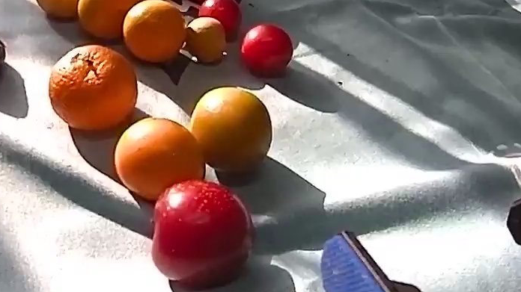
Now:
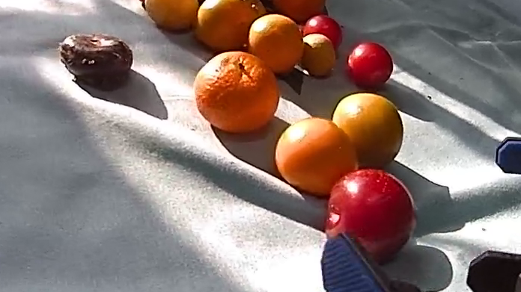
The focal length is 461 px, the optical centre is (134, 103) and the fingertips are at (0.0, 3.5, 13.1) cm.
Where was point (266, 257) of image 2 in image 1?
[83, 268]
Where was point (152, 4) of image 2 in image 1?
out of view
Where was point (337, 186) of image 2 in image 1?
[161, 197]
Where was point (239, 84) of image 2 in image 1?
[83, 82]
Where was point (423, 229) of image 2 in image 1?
[282, 245]
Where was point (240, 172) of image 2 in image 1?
[75, 176]
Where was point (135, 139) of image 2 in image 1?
out of view
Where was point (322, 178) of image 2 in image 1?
[157, 185]
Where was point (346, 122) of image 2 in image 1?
[196, 122]
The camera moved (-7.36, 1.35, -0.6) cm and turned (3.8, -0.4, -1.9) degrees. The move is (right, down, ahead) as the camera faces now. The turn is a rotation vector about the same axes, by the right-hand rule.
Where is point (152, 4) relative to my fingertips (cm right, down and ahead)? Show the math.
Match in image 1: out of view, so can't triangulate
Estimated depth ≈ 31.4 cm
Right of the camera ≈ 1.3 cm
Down from the camera ≈ -6.9 cm
Offset = (right, down, depth) − fingertips = (1.3, -6.9, 31.4) − (0.0, 3.5, 13.1) = (1.3, -10.4, 18.3) cm
If I closed now, would that point be between the fingertips? no
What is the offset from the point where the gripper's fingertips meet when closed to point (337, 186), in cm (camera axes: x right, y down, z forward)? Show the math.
Match in image 1: (161, 197)
Lens distortion: too large to triangulate
Estimated depth ≈ 17.2 cm
Right of the camera ≈ 8.2 cm
Down from the camera ≈ 3.4 cm
Offset = (right, down, depth) − fingertips = (8.2, 3.4, 17.2) − (0.0, 3.5, 13.1) = (8.2, -0.1, 4.1) cm
If I closed now, would that point be between the fingertips? no
